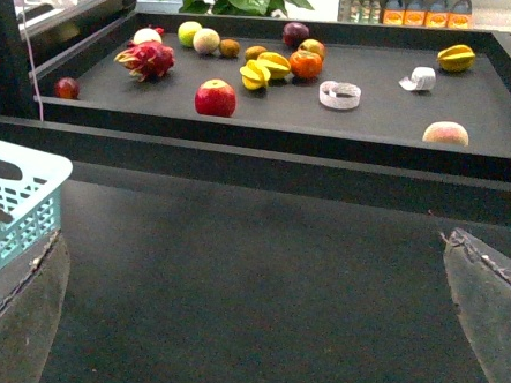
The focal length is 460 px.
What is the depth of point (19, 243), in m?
0.533
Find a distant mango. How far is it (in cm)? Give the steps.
Pixel: (457, 59)
Edges: (450, 46), (463, 72)
Apparent size = √((463 - 450)² + (72 - 46)²) = 29 px
Physical size ≈ 7.8 cm
Depth = focal length · physical size / apparent size = 460 · 7.8 / 29 = 123.7 cm
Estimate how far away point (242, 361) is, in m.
0.534
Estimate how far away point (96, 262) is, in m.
0.670
